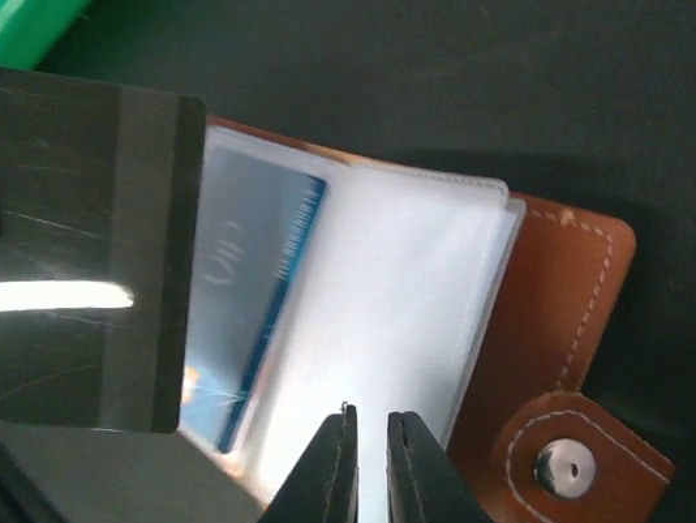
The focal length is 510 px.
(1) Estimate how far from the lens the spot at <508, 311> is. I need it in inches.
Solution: 4.5
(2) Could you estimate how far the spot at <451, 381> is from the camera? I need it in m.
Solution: 0.103
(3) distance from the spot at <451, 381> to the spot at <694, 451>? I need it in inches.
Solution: 1.9
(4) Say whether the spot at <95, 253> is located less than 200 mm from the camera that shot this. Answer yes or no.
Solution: yes
